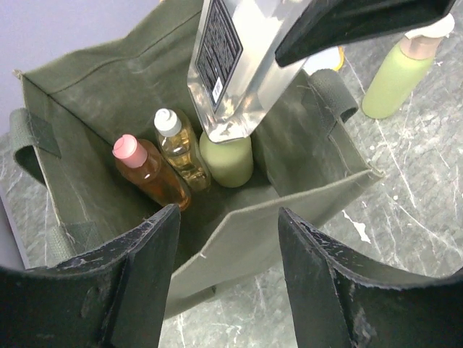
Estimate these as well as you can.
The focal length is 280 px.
Prompt: With the gripper opened to 11 cm, will the amber pump bottle at (140,163) fit between the fingers? True or false?
Response: True

Prompt: Please report the distance between the lens and the amber pump bottle at (140,163). I need it in cm. Leave out the unit.
Response: 34.2

Prompt: Which is farther from the spot the photo was taken from, the bag at (100,93) or the yellow-green pump bottle at (409,61)?
Response: yellow-green pump bottle

